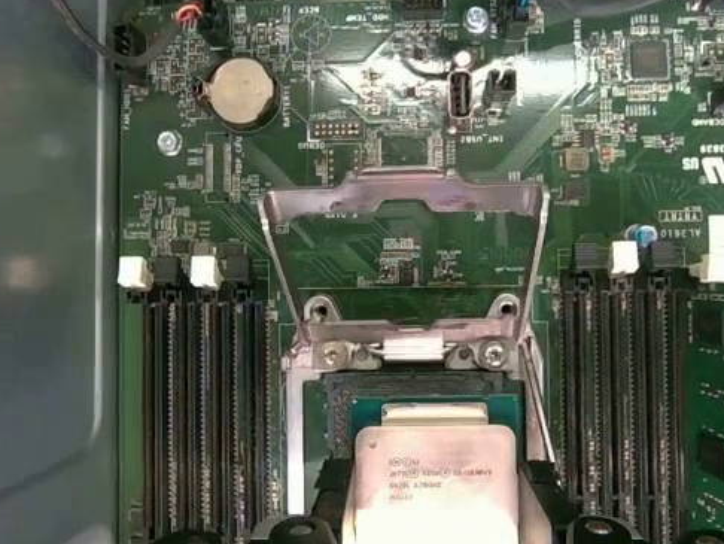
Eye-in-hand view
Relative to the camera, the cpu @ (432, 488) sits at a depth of 15.6 centimeters.
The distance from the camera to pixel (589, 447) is 16.8 centimeters.
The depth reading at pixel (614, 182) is 17.0 centimeters.
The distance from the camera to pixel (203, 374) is 18.1 centimeters.
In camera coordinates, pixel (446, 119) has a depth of 17.5 centimeters.
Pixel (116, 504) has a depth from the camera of 18.7 centimeters.
